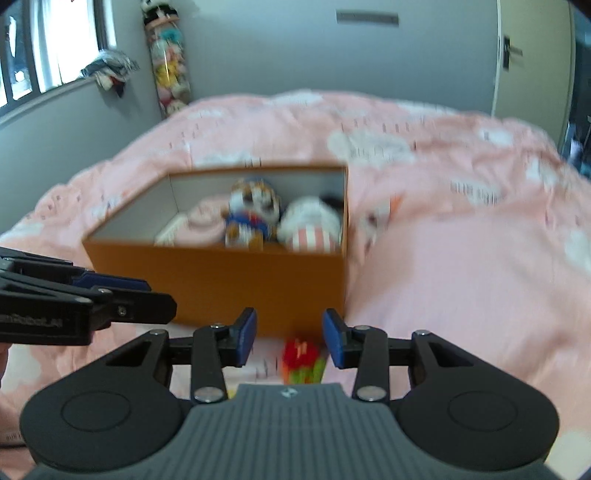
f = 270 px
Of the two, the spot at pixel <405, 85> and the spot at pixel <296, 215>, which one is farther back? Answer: the spot at pixel <405, 85>
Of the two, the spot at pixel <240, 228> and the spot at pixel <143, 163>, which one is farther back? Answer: the spot at pixel <143, 163>
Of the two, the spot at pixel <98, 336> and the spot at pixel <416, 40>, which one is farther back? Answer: the spot at pixel <416, 40>
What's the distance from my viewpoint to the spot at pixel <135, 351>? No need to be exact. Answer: about 75 mm
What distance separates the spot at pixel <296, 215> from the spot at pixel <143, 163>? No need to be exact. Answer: about 434 mm
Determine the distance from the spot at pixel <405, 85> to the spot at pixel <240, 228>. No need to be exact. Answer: about 1868 mm
